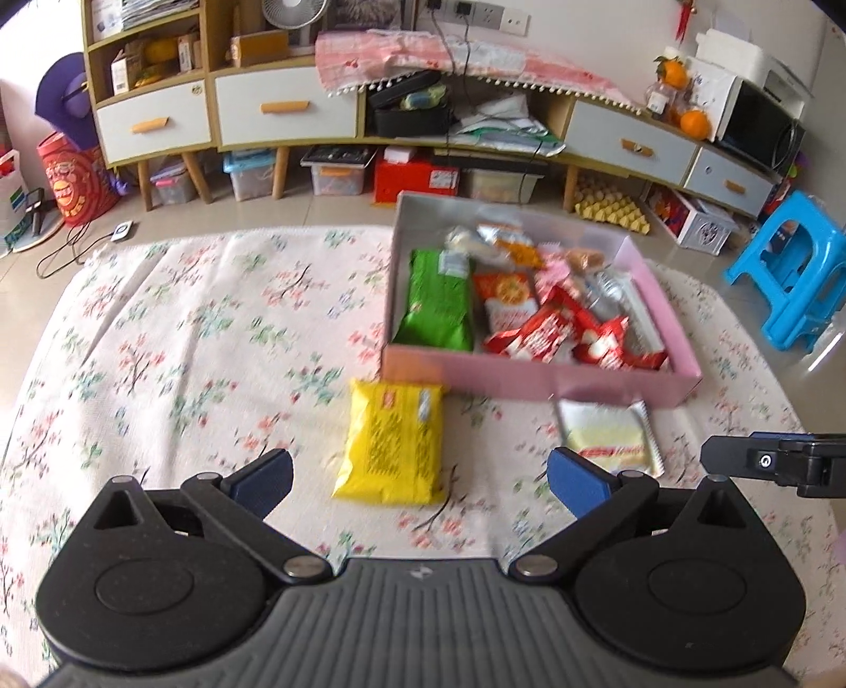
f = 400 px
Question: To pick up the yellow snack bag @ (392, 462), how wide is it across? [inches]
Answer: 2.1

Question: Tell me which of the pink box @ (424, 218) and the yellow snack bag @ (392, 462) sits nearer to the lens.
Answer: yellow snack bag

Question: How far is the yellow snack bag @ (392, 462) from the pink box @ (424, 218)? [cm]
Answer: 24.9

